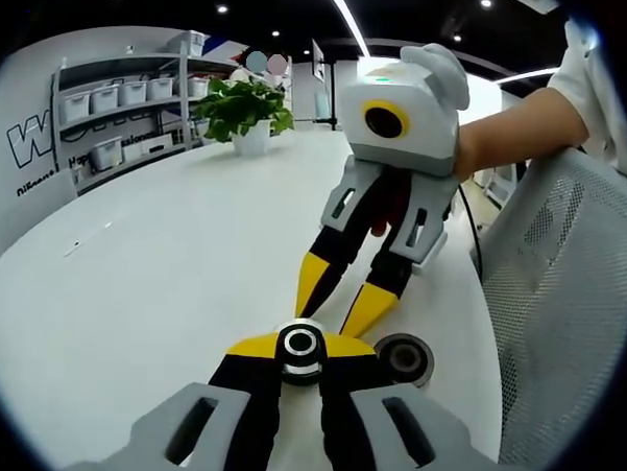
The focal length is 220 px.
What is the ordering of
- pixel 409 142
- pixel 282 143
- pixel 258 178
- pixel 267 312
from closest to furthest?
1. pixel 409 142
2. pixel 267 312
3. pixel 258 178
4. pixel 282 143

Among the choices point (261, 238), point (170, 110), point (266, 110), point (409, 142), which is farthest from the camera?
point (170, 110)

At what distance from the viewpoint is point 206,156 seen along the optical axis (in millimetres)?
821

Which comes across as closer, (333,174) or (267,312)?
(267,312)

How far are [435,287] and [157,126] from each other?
306.4 centimetres

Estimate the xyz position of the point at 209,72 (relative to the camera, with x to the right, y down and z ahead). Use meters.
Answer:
(-1.544, -2.423, 2.347)

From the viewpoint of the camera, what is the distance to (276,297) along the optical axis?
0.590 ft

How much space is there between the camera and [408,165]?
136 mm

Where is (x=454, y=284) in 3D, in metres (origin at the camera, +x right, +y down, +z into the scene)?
(0.142, 0.049, 0.186)

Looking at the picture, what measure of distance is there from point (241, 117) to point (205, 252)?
0.585 metres

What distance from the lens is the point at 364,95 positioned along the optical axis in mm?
104

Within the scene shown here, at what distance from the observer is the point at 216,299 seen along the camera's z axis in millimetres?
174

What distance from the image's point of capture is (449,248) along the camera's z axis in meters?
0.241

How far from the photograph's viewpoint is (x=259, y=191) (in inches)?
15.79

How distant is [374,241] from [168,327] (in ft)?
0.758

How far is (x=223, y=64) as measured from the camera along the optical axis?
7.061ft

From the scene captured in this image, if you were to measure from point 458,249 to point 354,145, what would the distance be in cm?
19.8

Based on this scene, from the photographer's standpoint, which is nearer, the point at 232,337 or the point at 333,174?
the point at 232,337

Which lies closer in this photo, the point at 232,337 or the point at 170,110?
the point at 232,337

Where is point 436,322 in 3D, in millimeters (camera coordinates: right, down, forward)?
(100, 71, 150)

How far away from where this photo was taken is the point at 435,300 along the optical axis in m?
0.171

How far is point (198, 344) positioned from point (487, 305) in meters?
0.270

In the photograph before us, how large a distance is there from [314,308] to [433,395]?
0.347 feet
